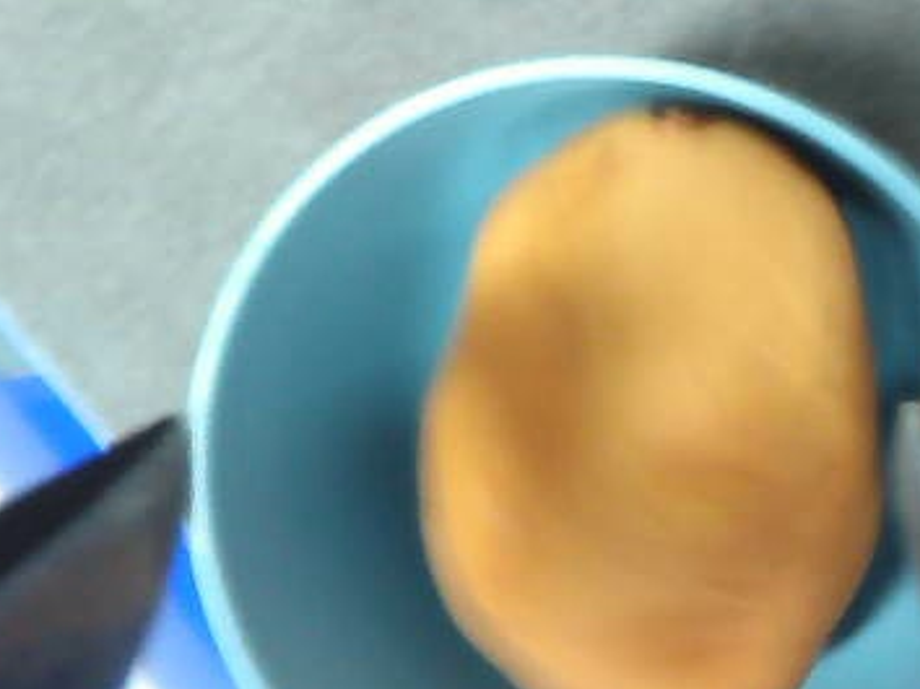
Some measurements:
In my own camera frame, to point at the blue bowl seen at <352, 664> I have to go down.
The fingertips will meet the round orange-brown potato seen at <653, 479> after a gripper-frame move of 1.2 cm to the right, 1.6 cm down and 1.7 cm forward.
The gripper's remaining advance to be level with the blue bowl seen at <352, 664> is 3.2 cm.
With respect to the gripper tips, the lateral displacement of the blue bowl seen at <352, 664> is 3.3 cm to the left.
